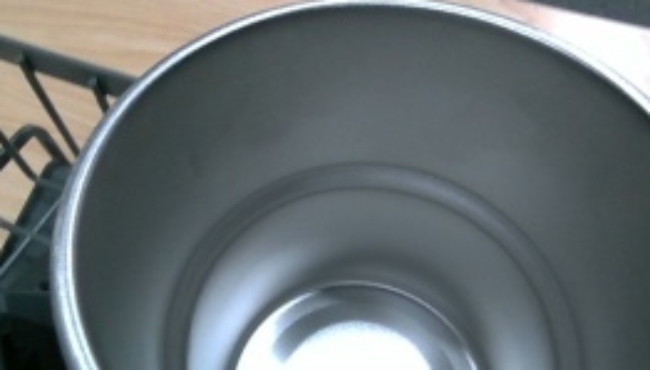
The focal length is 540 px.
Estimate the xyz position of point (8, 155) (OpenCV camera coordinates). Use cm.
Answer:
(-11.1, -1.0, 18.7)

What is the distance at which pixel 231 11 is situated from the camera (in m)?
0.330

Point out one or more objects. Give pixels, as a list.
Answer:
- steel cup (408, 242)

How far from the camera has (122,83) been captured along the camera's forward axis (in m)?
0.151

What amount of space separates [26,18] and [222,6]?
4.80 inches

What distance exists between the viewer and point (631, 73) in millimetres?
288

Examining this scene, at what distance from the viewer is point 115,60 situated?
30.7 centimetres

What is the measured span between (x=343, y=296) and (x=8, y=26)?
313mm

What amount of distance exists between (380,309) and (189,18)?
0.864ft

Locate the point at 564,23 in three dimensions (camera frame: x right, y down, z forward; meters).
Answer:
(0.140, -0.094, 0.313)

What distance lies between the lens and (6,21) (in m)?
0.331

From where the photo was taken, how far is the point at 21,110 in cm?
28.8

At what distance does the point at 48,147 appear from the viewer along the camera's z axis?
0.677 ft

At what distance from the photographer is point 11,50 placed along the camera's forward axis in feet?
0.526
